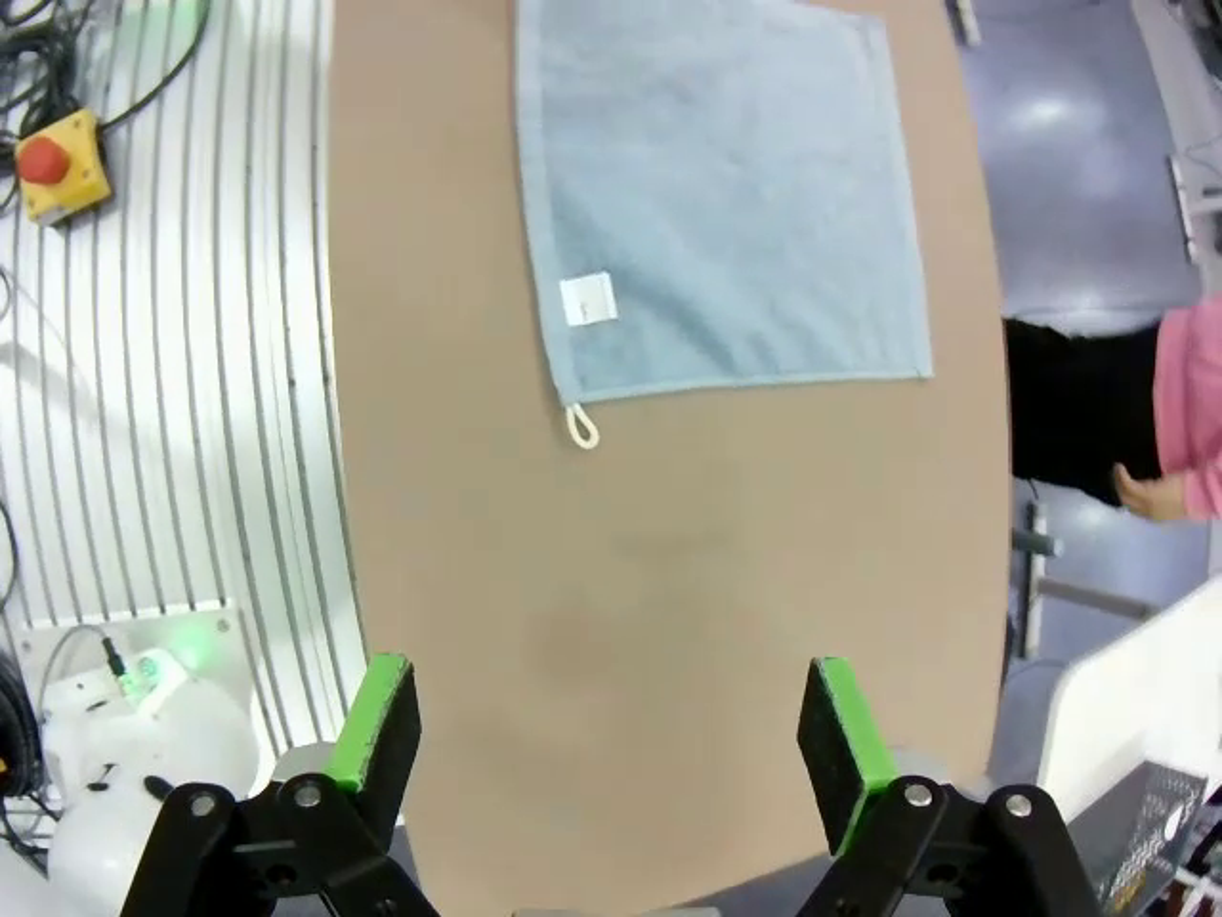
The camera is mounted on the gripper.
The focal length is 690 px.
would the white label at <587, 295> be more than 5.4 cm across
Nope.
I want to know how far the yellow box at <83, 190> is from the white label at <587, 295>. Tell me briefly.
Around 42.9 cm.
